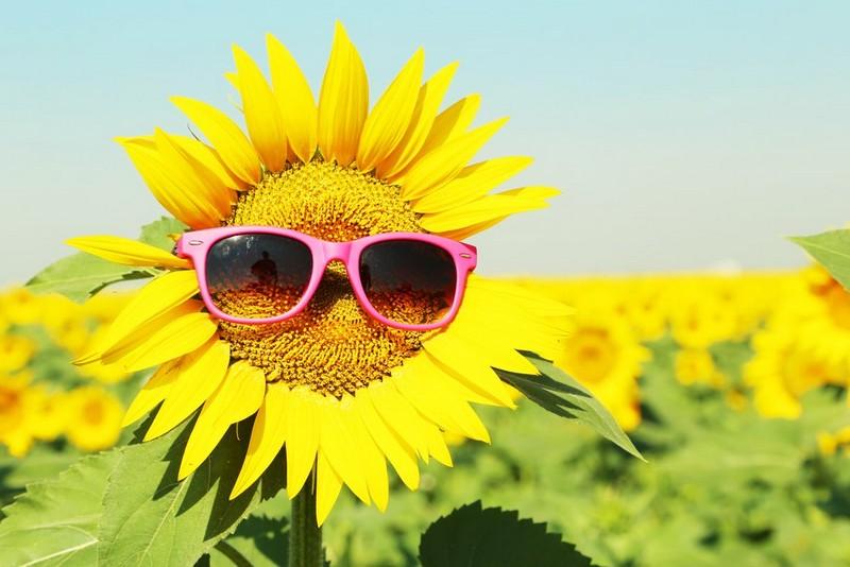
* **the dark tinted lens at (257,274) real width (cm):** 5.1
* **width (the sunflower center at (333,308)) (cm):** 11.3
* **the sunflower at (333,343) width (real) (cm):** 23.9
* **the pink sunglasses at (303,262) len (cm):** 14.0
